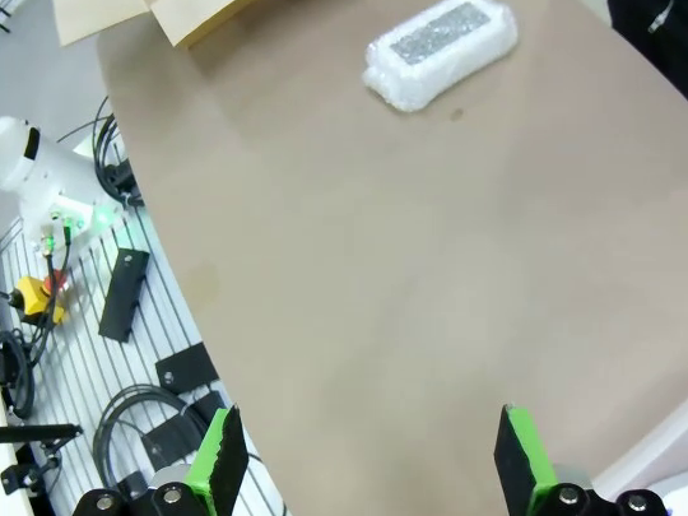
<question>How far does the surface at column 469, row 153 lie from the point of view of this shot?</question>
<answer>0.451 m.</answer>
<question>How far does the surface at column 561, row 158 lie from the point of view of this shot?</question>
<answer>0.423 m.</answer>
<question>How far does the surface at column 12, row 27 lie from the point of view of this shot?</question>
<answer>2.860 m.</answer>
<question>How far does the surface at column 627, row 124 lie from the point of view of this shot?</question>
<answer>0.412 m.</answer>
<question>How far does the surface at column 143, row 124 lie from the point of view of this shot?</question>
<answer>0.596 m.</answer>
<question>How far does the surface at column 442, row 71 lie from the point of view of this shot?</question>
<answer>0.443 m.</answer>
